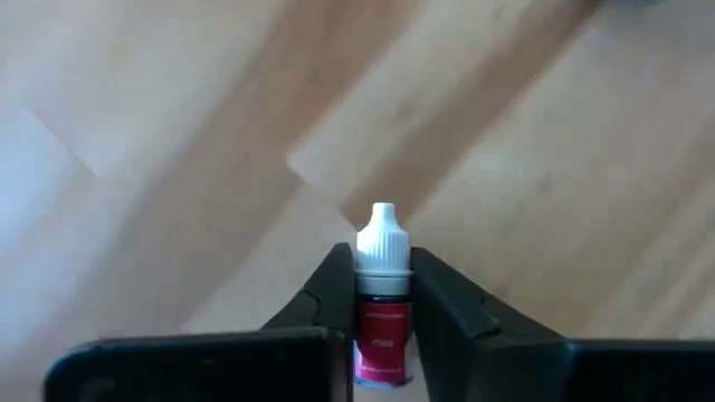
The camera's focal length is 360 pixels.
Query: Seen from the camera, which is farther off, the small food coloring bottle located at (382,294) or the spot at pixel (404,175)?
Result: Probably the spot at pixel (404,175).
Query: Tell me how far into the scene the spot at pixel (465,77) sits, measured from the camera. A rough figure will do.
Result: Depth: 121 mm.
Query: Between the white cap located at (382,237) and the spot at pixel (56,334), what's closest to the camera?
Result: It looks like the white cap located at (382,237) is nearer.
Query: The white cap located at (382,237) is how far from the spot at pixel (151,279)? A rough figure will do.
Result: ~84 mm
Query: Is the spot at pixel (369,350) more than 130 mm from where the picture was taken? (Y/N)
Result: N
Query: Report the depth value at the spot at pixel (285,262). A rough figure will do.
Result: Estimated at 120 mm.
Query: Figure out whether the spot at pixel (151,279) or the spot at pixel (417,343) is nearer the camera.
Result: The spot at pixel (417,343) is closer.
